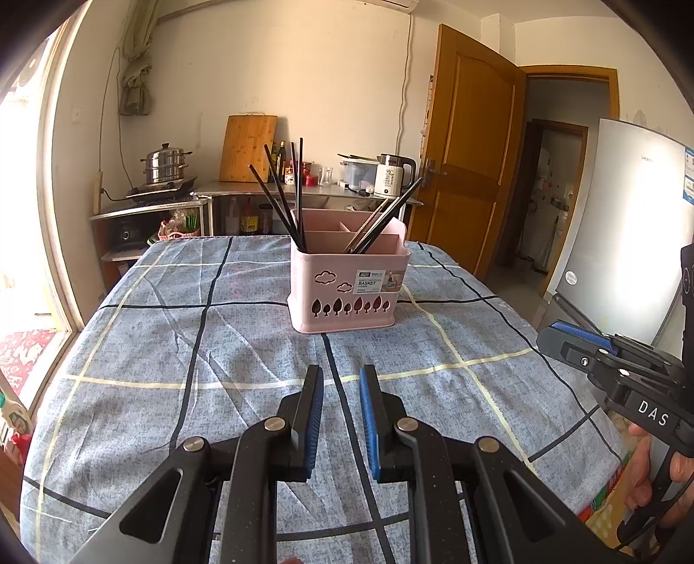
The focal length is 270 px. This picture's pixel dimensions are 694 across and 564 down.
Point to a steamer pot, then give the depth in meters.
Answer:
[166, 165], 1.031 meters

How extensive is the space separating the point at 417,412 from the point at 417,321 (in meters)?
0.171

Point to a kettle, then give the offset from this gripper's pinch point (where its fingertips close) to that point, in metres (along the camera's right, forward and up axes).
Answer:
(392,176), offset (0.253, 1.120, 0.692)

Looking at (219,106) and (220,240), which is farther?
(219,106)

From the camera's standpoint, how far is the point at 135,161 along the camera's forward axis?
1151 mm

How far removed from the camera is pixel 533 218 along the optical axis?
2772 millimetres

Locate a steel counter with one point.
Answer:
(304,190)

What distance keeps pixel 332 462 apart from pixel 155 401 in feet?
0.617

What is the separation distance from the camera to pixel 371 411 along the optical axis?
8.6 centimetres

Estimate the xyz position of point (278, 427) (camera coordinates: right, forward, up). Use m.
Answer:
(-0.021, 0.076, -0.039)

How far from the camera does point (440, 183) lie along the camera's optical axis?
1.425 meters

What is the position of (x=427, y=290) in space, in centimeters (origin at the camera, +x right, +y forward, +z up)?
(15.6, 48.2, 2.6)

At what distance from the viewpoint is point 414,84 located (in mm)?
1328

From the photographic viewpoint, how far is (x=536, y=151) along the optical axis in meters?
2.181

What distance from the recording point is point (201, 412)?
0.707 feet

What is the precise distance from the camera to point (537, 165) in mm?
2286

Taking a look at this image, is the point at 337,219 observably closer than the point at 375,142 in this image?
Yes

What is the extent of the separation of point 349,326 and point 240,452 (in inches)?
11.94

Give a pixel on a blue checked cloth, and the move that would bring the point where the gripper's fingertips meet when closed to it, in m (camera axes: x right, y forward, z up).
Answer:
[207,347], offset (-0.164, 0.160, -0.018)

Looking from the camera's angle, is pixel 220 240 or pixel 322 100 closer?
pixel 220 240

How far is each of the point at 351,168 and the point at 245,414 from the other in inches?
58.62

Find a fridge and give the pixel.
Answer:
(628, 234)

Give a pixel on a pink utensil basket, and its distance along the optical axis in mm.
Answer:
[350, 288], 333 mm
